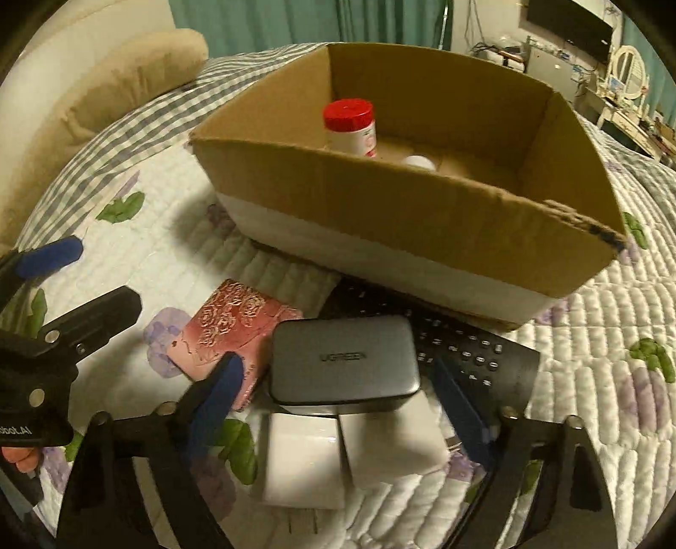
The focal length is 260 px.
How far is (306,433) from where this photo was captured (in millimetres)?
115

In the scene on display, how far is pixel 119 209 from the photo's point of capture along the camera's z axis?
0.150 metres

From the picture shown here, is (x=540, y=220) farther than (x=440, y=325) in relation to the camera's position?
No

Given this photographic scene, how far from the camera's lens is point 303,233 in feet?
0.441

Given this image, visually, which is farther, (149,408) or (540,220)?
(149,408)

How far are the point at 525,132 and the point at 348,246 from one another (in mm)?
214

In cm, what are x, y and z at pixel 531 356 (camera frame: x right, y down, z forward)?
(11.7, 4.8, 12.1)

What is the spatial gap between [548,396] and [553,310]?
0.066 meters

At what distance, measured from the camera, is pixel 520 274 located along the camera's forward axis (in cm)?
9.1

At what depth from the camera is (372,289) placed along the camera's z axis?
17.0cm

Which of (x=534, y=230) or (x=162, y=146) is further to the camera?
(x=162, y=146)

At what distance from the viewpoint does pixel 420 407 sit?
122mm

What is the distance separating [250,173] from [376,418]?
0.135m

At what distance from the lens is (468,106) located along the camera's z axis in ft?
0.606

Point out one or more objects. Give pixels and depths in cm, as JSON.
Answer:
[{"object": "pink rose-patterned case", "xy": [237, 330], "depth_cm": 14.6}, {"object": "cardboard box", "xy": [424, 236], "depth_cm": 9.9}, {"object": "black remote", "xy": [480, 355], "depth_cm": 13.0}, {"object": "red-capped bottle", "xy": [351, 126], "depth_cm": 15.7}, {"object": "grey UGREEN charger", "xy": [346, 366], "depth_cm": 10.5}]

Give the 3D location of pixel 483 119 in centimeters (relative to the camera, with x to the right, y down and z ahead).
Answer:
(13.6, -14.8, 18.8)

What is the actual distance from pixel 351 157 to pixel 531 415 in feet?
0.534

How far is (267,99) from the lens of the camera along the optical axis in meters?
0.153
